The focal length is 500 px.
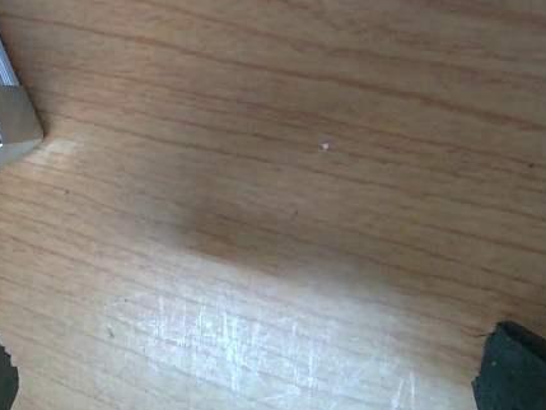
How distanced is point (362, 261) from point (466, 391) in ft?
0.109

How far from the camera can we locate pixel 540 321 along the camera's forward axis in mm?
99

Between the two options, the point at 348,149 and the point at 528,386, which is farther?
the point at 348,149

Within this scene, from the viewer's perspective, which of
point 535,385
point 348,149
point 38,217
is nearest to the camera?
point 535,385

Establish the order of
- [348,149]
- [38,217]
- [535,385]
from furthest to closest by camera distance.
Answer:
[38,217], [348,149], [535,385]

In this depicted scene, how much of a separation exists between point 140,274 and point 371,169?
0.063 meters

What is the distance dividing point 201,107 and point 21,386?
0.104 metres

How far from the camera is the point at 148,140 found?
0.118m

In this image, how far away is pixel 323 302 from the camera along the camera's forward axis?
0.112 m

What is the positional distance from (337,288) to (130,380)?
64 millimetres

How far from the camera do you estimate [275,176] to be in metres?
0.110

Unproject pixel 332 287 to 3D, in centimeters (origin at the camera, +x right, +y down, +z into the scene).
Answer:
(1.3, 1.8, 11.1)

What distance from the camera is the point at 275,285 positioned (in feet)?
0.377

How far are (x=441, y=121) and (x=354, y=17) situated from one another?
0.027 meters

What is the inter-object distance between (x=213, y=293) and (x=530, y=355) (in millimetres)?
67

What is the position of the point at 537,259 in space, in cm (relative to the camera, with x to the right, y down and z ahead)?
(4.9, 1.0, 9.7)

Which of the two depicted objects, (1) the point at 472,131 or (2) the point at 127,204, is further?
(2) the point at 127,204

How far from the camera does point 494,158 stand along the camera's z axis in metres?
0.096

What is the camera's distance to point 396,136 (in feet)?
0.328

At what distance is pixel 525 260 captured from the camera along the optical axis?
0.098 metres

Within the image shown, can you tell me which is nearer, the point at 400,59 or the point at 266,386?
the point at 400,59

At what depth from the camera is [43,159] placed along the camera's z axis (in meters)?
0.129

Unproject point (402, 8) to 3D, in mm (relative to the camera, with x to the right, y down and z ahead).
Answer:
(25, -38, 95)
